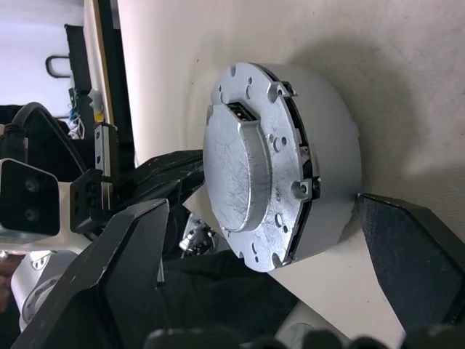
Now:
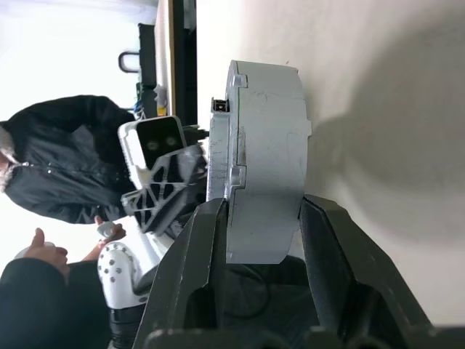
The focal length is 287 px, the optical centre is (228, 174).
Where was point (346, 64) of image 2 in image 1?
hidden
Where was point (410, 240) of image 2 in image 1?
hidden
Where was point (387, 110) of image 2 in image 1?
hidden
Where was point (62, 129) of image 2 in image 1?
out of view
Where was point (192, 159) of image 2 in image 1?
moved
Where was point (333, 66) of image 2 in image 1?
hidden
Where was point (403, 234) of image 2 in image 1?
hidden
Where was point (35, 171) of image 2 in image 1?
out of view
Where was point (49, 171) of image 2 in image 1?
out of view
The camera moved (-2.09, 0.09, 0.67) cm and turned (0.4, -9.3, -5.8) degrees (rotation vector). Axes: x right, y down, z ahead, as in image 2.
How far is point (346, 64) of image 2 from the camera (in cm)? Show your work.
Same point in image 1: hidden, so can't triangulate
Depth by eye: about 16.0 cm
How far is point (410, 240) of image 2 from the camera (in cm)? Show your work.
Same point in image 1: hidden, so can't triangulate
Depth by eye: about 12.5 cm
